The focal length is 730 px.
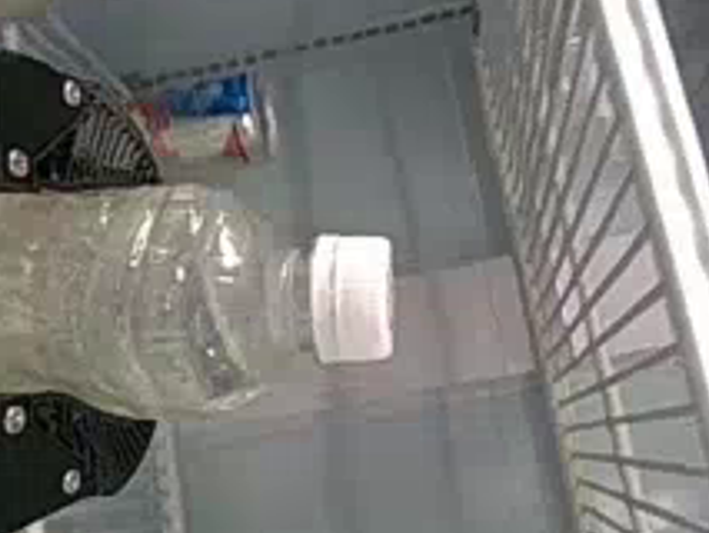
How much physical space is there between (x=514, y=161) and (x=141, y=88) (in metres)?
0.299

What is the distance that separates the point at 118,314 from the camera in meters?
0.142

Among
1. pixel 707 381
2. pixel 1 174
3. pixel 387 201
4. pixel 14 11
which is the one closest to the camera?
pixel 1 174

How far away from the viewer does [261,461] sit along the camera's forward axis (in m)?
0.521

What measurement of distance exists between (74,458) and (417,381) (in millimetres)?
376

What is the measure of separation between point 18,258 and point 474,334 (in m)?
0.398

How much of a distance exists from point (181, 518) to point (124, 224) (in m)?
0.423

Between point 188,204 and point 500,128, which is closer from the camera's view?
point 188,204

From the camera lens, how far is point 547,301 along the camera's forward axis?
0.458m

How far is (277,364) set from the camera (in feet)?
0.533

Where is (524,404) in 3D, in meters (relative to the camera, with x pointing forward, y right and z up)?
(0.502, 0.120, -0.098)

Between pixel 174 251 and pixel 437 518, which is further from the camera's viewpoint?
pixel 437 518

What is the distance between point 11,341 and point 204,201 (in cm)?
4.7

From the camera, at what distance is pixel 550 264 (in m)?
0.417

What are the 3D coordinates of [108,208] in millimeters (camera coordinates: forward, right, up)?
(149, -50, 12)

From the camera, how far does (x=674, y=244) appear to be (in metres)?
0.170

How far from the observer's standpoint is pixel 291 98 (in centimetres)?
58.2

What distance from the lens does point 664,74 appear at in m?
0.180

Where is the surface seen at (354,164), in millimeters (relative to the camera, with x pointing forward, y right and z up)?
(563, 1, 78)

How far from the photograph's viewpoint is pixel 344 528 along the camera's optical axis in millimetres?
503

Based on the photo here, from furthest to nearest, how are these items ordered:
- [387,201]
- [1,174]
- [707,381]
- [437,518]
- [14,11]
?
[387,201] > [437,518] > [14,11] > [707,381] > [1,174]

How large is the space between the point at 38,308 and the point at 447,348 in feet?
1.286

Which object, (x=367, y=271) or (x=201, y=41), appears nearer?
(x=367, y=271)
